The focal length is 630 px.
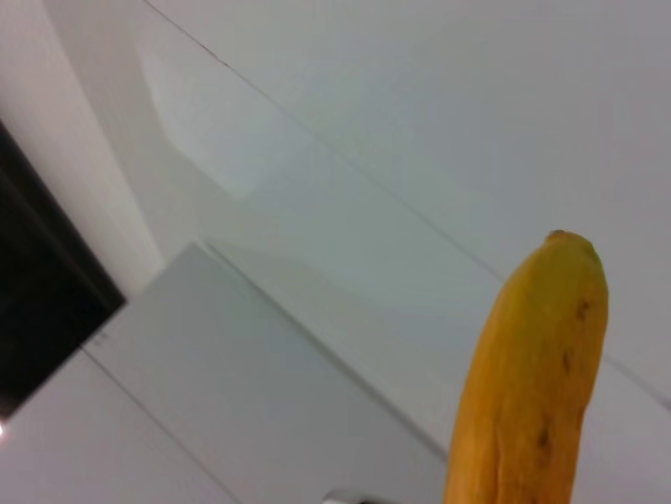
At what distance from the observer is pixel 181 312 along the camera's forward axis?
1455 mm

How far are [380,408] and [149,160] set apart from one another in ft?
2.318

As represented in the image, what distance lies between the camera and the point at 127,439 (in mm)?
1385

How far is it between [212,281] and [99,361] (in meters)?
0.304

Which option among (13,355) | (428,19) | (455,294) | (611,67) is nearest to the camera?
(611,67)

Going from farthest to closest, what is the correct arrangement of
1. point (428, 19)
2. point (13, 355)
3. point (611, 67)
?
point (13, 355) → point (428, 19) → point (611, 67)

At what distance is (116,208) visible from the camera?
1885 millimetres

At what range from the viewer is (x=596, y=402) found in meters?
0.697

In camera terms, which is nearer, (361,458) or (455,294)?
(455,294)

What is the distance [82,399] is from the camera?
141.1 centimetres

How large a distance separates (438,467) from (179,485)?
21.59 inches

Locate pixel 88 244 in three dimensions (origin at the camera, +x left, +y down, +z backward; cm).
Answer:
(114.2, -4.5, -287.5)

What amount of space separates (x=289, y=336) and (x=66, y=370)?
0.505 metres

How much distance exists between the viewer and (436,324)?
85.4 centimetres

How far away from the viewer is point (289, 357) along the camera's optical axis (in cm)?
141.4

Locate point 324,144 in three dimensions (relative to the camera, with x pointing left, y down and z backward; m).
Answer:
(0.020, -0.122, -0.706)

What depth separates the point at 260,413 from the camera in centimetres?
138.7

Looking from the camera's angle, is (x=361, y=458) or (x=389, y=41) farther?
(x=361, y=458)

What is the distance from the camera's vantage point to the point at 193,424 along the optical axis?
1388mm

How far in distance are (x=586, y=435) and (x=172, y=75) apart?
705 millimetres

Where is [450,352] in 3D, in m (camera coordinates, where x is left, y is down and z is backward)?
(-0.151, 0.138, -0.891)

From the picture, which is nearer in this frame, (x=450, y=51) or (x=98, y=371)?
(x=450, y=51)

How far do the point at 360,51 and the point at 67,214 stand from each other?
8.019 ft
